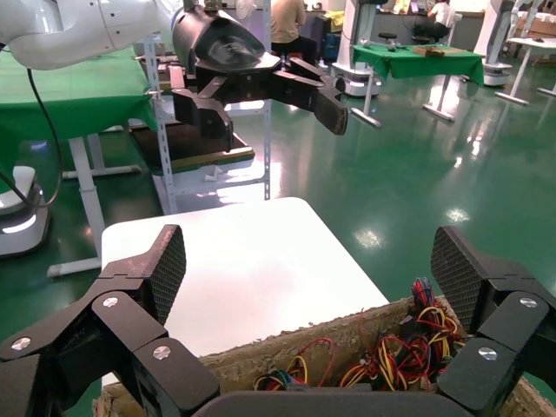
> If you measured from the camera, would point [289, 350] or the white table at [261, 260] be closer? Answer in JSON.
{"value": "point [289, 350]"}
> Checking: how far is the white table at [261, 260] from point [409, 191] in centimeters? No need to be exact. Answer in JSON.
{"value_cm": 187}
> At what distance from the camera does point [419, 34] appear in centimeters? No need to be exact. Answer in JSON.
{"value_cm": 502}
> Now find how far point [419, 34] is from point [289, 350]. (Unit: centimeters) No need to be exact. Answer in JSON.
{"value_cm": 556}
